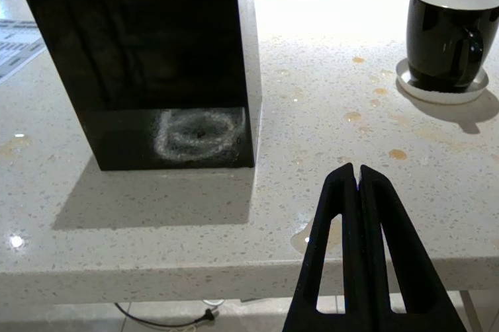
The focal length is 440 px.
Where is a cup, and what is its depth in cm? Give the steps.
Location: (455, 7)
Endpoints: (407, 30), (492, 41)
Apparent span = sqrt((492 - 407)**2 + (41 - 30)**2) = 86 px
Actual span ~ 8.6 cm
Depth = focal length * actual span / apparent span = 440 * 8.6 / 86 = 44.0 cm
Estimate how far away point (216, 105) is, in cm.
33.7
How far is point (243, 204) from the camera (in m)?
0.35
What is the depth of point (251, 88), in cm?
35.5
